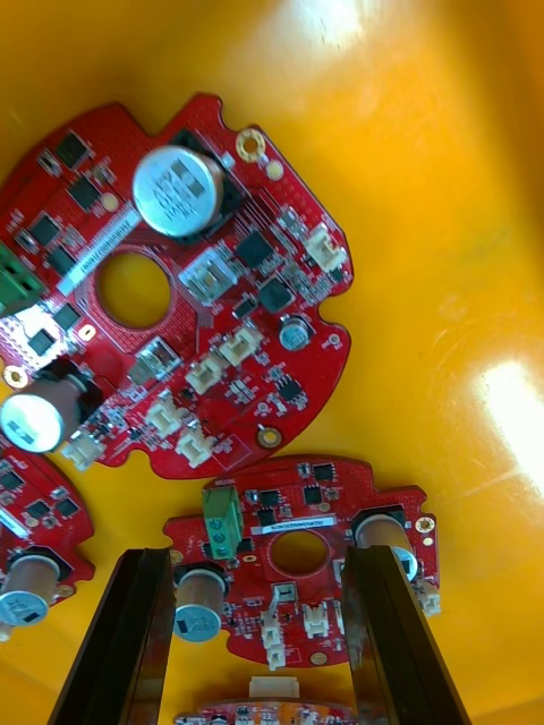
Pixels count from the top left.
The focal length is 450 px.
The depth of the round red circuit board @ (x=328, y=500) is 14.1 centimetres.
The range from the camera to the spot at pixel (x=158, y=248) is 10.1 centimetres.
In this image, the depth of the spot at pixel (x=304, y=232) is roughly 9.6 centimetres.
The spot at pixel (x=469, y=213) has a depth from the camera of 10.5 centimetres.
Seen from the camera, the spot at pixel (x=476, y=161) lies at a depth of 9.9 centimetres.
Measured in 3D, the distance from the spot at pixel (x=243, y=591) to the round red circuit board @ (x=328, y=500) is 4.7 centimetres.
